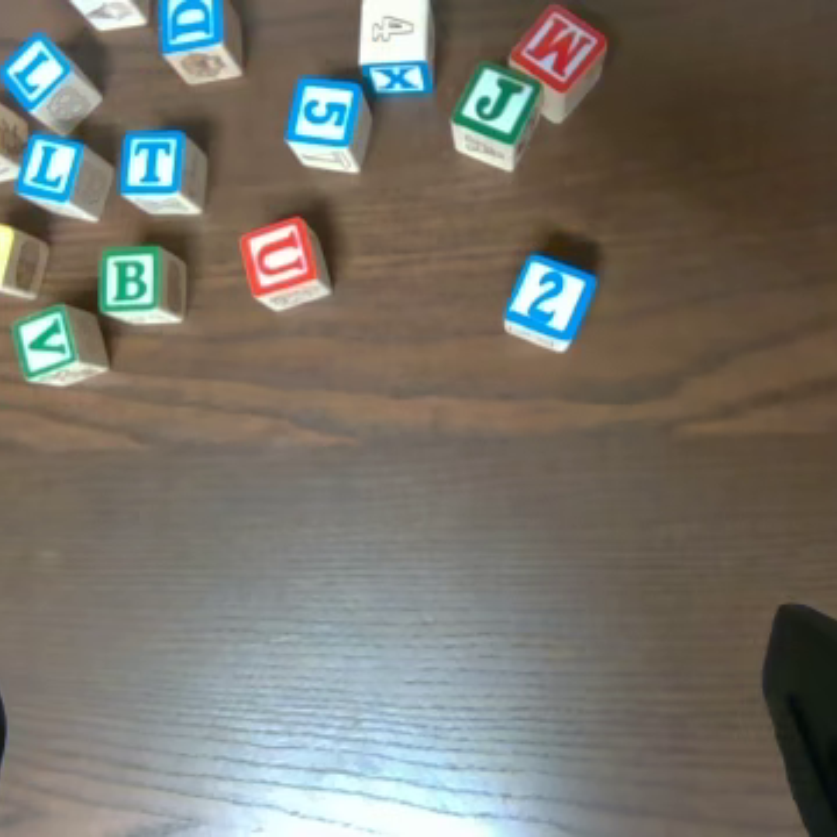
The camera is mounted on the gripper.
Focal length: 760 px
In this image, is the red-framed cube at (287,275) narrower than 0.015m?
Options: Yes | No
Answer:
No
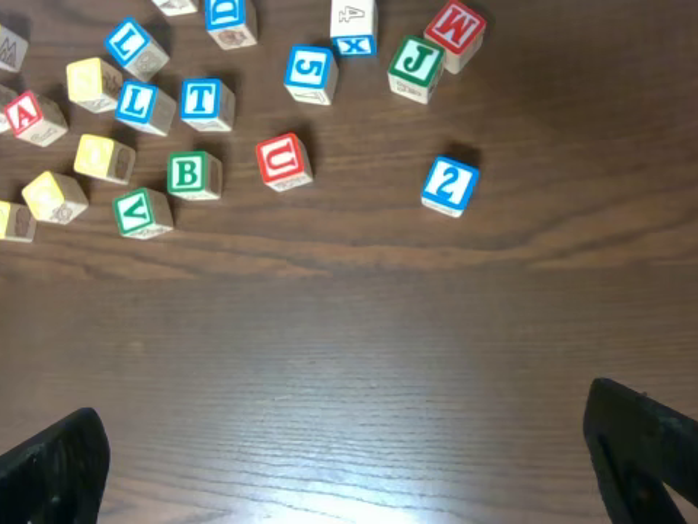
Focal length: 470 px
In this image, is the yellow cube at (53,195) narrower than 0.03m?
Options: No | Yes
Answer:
No
